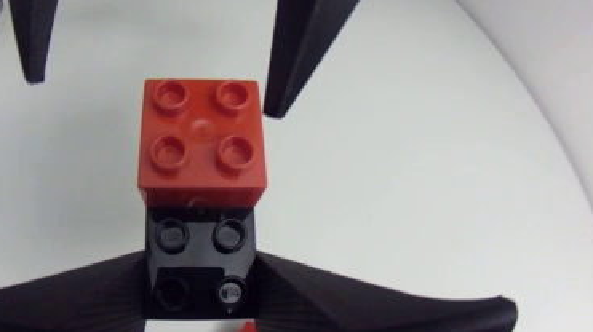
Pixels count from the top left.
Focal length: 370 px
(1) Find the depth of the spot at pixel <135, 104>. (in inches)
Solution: 11.7 in.
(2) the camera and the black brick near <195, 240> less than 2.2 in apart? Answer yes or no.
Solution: No.
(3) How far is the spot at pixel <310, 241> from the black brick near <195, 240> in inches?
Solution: 7.5 in.
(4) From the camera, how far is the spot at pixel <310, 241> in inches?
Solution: 11.1 in.
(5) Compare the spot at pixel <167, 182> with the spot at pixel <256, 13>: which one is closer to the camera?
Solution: The spot at pixel <167, 182>.
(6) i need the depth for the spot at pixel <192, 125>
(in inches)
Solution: 3.6 in.
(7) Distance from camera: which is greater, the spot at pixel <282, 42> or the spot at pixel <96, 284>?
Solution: The spot at pixel <282, 42>.
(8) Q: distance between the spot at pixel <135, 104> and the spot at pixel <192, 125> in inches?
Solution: 9.5 in.
